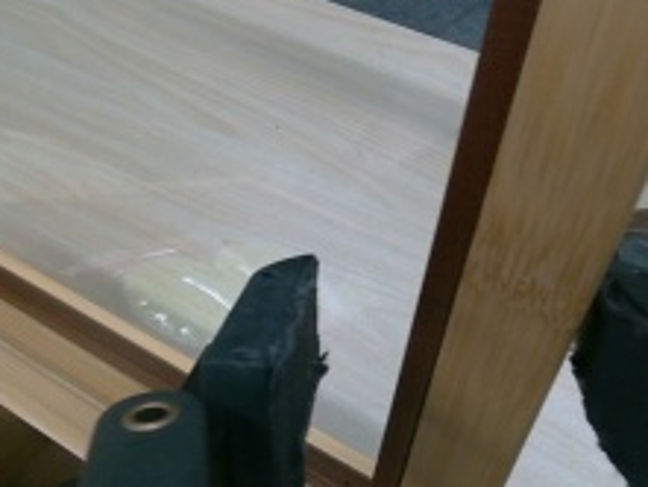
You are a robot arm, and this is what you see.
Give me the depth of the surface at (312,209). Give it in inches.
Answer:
11.8 inches
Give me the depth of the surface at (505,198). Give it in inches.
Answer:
3.2 inches
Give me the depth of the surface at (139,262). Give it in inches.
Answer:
11.5 inches
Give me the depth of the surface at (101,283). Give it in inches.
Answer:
11.3 inches
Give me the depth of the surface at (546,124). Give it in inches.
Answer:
2.9 inches
